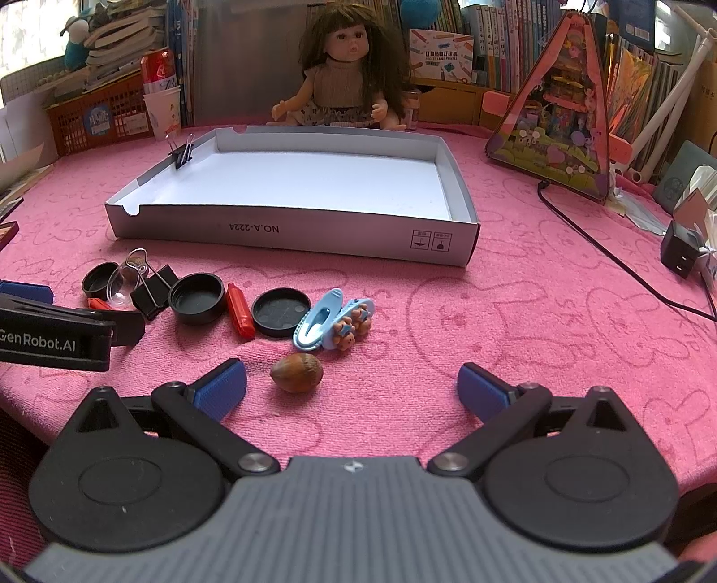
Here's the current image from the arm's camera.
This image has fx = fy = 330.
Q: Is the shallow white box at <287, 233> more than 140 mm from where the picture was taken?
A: Yep.
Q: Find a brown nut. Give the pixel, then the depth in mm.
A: <297, 372>, 143 mm
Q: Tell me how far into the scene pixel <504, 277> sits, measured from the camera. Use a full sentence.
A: Looking through the camera, pixel <504, 277> is about 222 mm away.
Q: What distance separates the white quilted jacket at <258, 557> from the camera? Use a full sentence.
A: I'd need a view that shows the white quilted jacket, and this one doesn't.
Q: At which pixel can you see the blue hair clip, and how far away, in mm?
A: <332, 325>, 163 mm
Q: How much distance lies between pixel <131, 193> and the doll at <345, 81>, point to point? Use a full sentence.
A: Between pixel <131, 193> and the doll at <345, 81>, the distance is 366 mm.
